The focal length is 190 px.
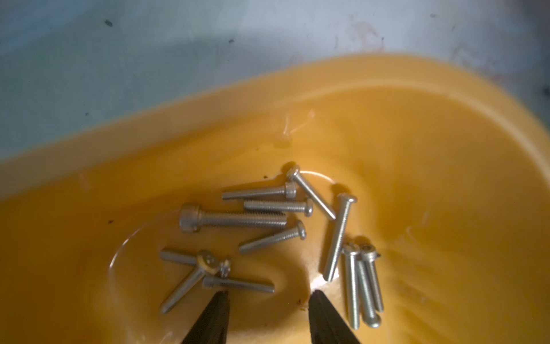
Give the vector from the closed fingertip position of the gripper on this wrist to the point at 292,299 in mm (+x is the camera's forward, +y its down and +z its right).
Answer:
(4, 5, 12)

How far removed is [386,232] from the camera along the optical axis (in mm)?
93

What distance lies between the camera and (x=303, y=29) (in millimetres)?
92

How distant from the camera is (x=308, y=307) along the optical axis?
100 millimetres

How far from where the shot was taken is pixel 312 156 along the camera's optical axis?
92mm

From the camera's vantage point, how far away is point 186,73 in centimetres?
8.8

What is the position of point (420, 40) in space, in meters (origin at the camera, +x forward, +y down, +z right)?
(0.098, -0.068, 0.077)

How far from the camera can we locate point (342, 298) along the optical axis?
10.1 centimetres

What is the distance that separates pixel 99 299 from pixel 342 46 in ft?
0.524

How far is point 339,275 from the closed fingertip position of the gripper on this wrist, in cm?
3.7

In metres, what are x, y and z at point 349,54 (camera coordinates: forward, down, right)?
(0.095, -0.060, 0.040)

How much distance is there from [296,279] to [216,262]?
0.040 m

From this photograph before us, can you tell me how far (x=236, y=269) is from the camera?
95 millimetres

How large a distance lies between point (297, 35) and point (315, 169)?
61mm

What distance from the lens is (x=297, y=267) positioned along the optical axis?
3.84 inches

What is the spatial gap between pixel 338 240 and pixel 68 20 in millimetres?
151

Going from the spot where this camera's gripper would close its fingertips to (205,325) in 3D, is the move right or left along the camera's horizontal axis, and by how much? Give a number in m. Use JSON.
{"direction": "left", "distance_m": 0.023}

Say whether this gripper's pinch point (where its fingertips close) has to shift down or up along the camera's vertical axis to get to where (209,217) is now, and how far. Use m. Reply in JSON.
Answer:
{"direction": "up", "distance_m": 0.036}

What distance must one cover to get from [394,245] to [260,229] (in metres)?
0.064

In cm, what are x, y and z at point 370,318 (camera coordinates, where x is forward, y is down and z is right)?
(10.0, 6.5, 5.3)

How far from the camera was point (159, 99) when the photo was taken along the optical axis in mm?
88

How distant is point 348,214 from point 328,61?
0.072 m
